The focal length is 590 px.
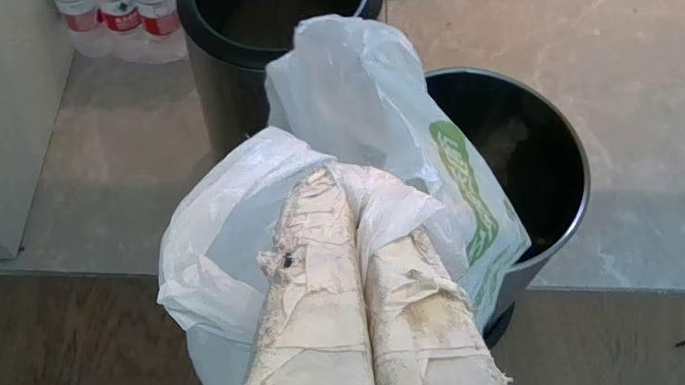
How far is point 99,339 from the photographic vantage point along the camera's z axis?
2.397ft

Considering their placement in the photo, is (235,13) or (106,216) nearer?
(235,13)

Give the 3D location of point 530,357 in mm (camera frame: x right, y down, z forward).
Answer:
(230, 204, 742)

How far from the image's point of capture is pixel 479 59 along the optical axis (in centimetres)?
98.0

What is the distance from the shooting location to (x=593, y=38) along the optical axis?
1004 millimetres

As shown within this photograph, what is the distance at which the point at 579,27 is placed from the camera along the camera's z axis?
3.330ft

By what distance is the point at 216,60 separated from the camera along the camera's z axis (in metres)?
0.565

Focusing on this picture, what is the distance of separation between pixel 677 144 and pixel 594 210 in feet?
0.586

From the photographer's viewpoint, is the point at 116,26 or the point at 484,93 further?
the point at 116,26

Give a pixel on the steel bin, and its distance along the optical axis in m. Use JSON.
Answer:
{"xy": [541, 166], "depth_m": 0.578}

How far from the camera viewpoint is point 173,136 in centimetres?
88.7

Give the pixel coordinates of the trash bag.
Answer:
[224, 230]

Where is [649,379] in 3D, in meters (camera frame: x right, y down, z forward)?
(0.371, 0.228, 0.736)

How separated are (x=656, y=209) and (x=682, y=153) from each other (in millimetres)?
111

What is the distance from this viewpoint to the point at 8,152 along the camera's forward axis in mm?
758

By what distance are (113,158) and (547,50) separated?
700mm

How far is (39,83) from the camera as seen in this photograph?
843mm

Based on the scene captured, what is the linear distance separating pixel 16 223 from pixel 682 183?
3.045 ft

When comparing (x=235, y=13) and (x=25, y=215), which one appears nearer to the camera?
(x=235, y=13)
